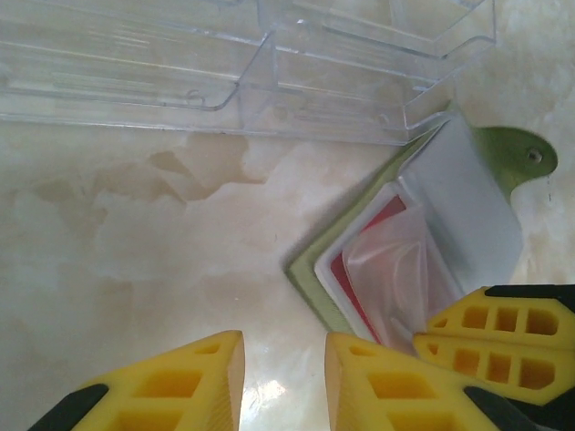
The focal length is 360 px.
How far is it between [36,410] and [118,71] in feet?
0.36

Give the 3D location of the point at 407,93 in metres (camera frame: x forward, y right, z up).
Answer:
(0.202, 0.068, 0.069)

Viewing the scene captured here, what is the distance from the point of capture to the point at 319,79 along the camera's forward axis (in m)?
0.17

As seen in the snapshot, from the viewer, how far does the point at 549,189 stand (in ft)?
0.91

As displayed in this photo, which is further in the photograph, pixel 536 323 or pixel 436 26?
pixel 436 26

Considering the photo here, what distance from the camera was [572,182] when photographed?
298 mm

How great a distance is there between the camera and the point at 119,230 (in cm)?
11.9

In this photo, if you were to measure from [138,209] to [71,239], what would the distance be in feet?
0.07

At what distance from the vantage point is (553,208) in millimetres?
276

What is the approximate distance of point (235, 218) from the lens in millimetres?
141

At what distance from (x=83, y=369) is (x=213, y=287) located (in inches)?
1.91

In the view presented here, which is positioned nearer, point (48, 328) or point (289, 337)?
point (48, 328)

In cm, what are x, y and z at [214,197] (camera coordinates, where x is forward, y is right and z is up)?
(13.8, -2.8, 0.7)

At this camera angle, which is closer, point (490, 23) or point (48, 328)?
point (48, 328)

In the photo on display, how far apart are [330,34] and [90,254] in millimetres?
147

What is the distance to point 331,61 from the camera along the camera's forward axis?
0.577 feet

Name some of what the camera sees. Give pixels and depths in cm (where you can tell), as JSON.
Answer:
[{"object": "card holder", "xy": [310, 280], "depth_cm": 15.6}, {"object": "clear plastic tray", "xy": [224, 60]}]

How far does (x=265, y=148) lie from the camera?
0.15 meters
